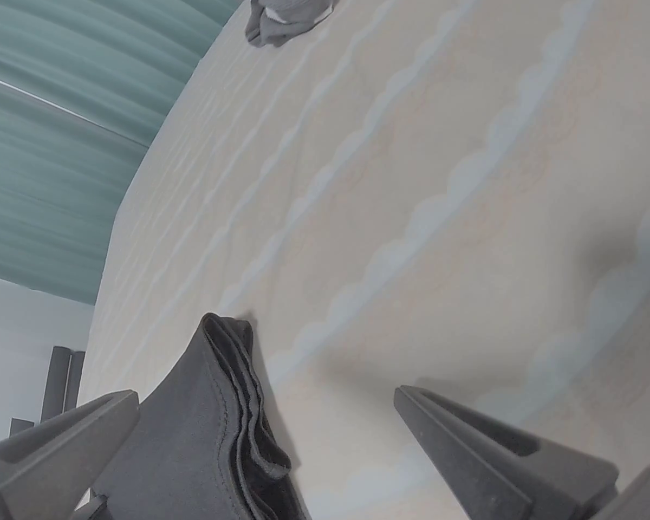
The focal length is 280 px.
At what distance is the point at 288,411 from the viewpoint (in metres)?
0.140

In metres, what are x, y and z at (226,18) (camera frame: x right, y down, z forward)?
(-0.426, -1.209, 1.066)

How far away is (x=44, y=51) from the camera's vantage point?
0.713m

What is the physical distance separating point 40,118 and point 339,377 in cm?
187.8

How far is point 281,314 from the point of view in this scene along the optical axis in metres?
0.168

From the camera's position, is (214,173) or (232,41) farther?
(232,41)

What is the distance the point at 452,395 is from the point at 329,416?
0.190 feet

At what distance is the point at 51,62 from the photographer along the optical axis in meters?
0.769

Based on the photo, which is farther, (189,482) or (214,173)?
(214,173)

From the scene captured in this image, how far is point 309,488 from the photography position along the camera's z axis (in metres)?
0.116

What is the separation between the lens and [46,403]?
123.8 cm

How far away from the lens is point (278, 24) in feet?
0.903

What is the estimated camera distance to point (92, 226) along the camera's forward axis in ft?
4.933

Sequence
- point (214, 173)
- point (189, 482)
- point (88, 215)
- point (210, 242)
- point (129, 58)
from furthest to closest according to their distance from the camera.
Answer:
point (88, 215), point (129, 58), point (214, 173), point (210, 242), point (189, 482)

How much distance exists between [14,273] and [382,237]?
2771 mm

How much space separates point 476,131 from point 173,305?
0.309 meters

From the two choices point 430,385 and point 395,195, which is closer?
point 430,385

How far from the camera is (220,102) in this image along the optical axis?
1.363 ft

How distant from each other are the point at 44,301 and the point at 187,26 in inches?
92.07

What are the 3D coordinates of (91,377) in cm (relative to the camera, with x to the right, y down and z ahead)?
(-57.6, 30.9, 52.2)

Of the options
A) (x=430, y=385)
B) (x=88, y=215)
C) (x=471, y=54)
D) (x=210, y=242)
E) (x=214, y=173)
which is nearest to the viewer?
(x=430, y=385)

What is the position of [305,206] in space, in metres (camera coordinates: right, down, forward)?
(-0.012, -0.035, 0.184)

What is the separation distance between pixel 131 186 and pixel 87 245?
3.203 ft
